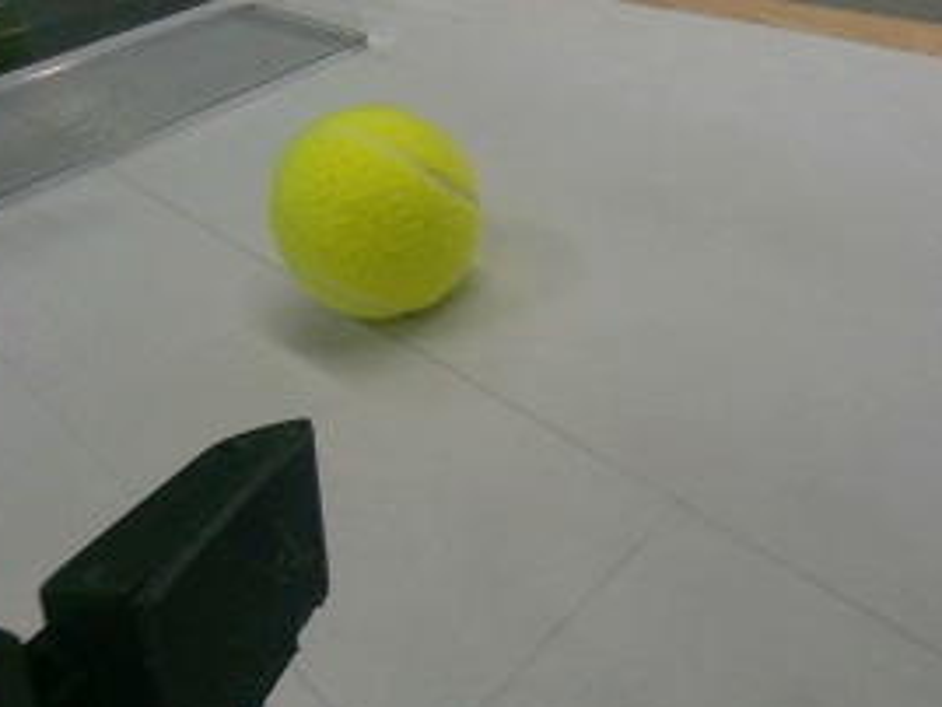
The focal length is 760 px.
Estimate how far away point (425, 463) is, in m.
0.217
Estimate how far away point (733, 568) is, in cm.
18.3
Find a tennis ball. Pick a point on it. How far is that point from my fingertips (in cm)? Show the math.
Where the fingertips would meet: pixel (636, 463), depth ≈ 11.2 cm
Tennis ball: pixel (372, 204), depth ≈ 22.1 cm
Forward = object depth - fingertip depth = 22.1 - 11.2 = 10.9 cm
Right of the fingertips ≈ -6.8 cm
Down from the fingertips ≈ -6.9 cm
Total distance = √(forward² + right² + down²) = √(10.9² + (-6.8)² + (-6.9)²) = 14.6 cm
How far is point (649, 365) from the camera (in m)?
0.236
